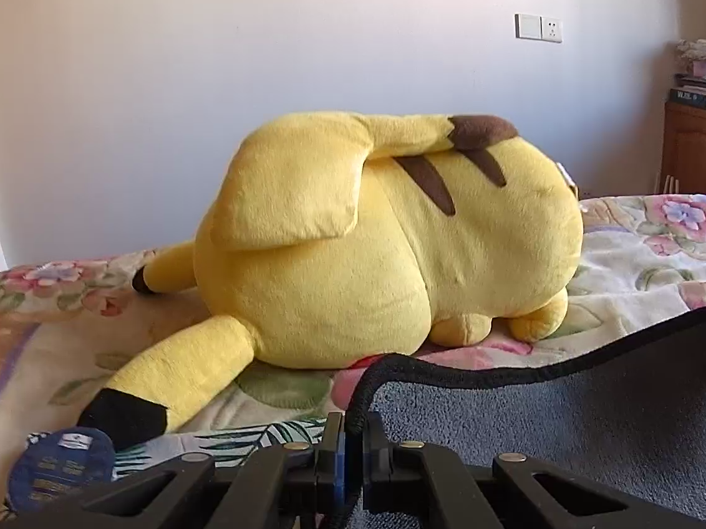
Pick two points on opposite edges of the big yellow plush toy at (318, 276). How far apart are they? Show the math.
True span ≈ 21.5 cm
Endpoints: (277, 119), (342, 367)
Span in the image = √((342 - 277)² + (367 - 119)²) = 256 px
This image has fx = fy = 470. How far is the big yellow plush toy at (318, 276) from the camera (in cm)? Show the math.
Distance = focal length × true span / span in the image = 470 × 21.5 / 256 = 39.5 cm
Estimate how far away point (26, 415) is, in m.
0.326
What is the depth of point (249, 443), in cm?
30.1
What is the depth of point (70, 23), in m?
0.971
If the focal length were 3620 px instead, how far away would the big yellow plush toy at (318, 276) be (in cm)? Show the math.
Distance = focal length × true span / span in the image = 3620 × 21.5 / 256 = 304.0 cm
